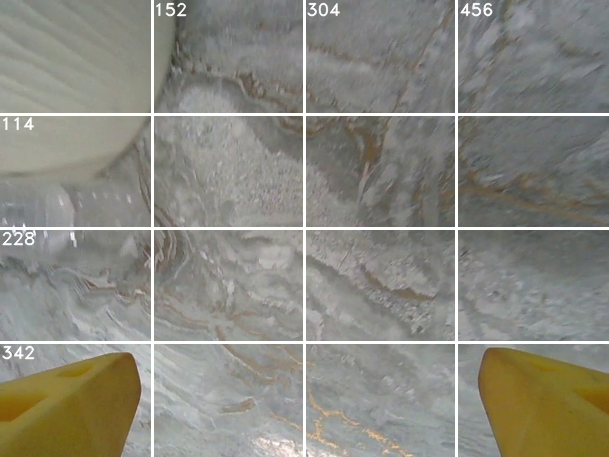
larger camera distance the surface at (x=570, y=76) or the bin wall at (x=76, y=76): the bin wall at (x=76, y=76)
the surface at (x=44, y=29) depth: 20.8 centimetres
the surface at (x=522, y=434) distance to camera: 7.7 centimetres
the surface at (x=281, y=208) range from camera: 22.7 centimetres
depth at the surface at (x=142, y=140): 29.5 centimetres
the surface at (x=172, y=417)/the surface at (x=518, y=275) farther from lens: the surface at (x=172, y=417)
